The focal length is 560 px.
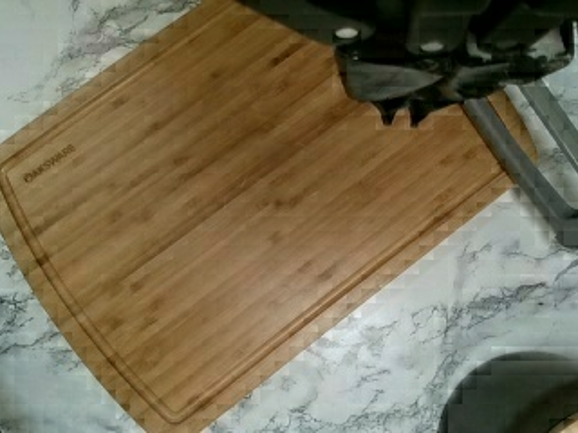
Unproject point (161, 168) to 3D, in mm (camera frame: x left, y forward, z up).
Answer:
(109, 481, 41)

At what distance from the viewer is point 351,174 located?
0.47m

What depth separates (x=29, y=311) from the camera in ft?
1.55

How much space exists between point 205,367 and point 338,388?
11.3cm

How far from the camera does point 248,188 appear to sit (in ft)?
1.56

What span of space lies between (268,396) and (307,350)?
0.163ft

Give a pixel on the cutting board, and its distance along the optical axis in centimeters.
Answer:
[228, 208], 47.6 centimeters

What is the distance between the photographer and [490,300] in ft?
1.56

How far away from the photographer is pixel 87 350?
46.7cm

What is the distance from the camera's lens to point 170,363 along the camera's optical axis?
464mm

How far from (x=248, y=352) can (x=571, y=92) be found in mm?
368

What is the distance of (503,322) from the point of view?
472mm

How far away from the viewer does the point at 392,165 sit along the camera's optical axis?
1.556 feet

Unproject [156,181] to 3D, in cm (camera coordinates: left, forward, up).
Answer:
(11.3, 48.0, 3.0)

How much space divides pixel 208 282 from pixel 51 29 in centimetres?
26.6
